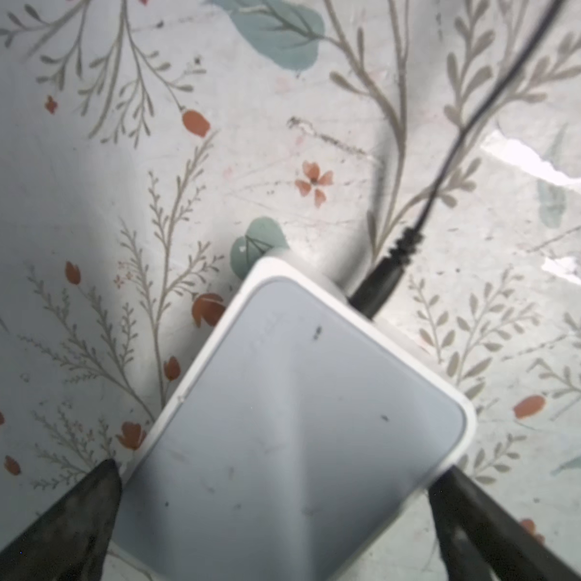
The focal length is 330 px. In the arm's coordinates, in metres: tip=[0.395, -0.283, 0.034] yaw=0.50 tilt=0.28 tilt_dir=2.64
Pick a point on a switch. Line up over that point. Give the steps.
Switch: at (293, 402)
Where the gripper would land: (271, 479)
Offset right in the picture ≈ 0.006 m
Offset up in the picture ≈ 0.025 m
Picture right, in the arm's axes = (cos(yaw), sin(yaw)) = (cos(0.50), sin(0.50)) = (0.878, 0.479)
Picture up, in the arm's axes = (-sin(yaw), cos(yaw)) = (-0.479, 0.878)
Move = offset right · picture right + offset up · picture up = 0.006 · (0.878, 0.479) + 0.025 · (-0.479, 0.878) = (-0.007, 0.025) m
New position = tip + move = (0.395, -0.283) + (-0.007, 0.025) = (0.388, -0.258) m
Distance to move = √((-0.007)² + 0.025²) = 0.026 m
Lined up before the move (within 0.02 m)? 0.026 ≥ 0.02, so no
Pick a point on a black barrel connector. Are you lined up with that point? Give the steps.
Black barrel connector: at (377, 287)
Where the gripper would land: (271, 479)
Offset right in the picture ≈ 0.029 m
Offset up in the picture ≈ 0.049 m
Picture right, in the arm's axes = (cos(yaw), sin(yaw)) = (cos(0.50), sin(0.50)) = (0.878, 0.479)
Picture up, in the arm's axes = (-sin(yaw), cos(yaw)) = (-0.479, 0.878)
Move = offset right · picture right + offset up · picture up = 0.029 · (0.878, 0.479) + 0.049 · (-0.479, 0.878) = (0.002, 0.057) m
New position = tip + move = (0.395, -0.283) + (0.002, 0.057) = (0.397, -0.226) m
Distance to move = √(0.002² + 0.057²) = 0.057 m
Lined up (within 0.02 m)? 0.057 ≥ 0.02, so no
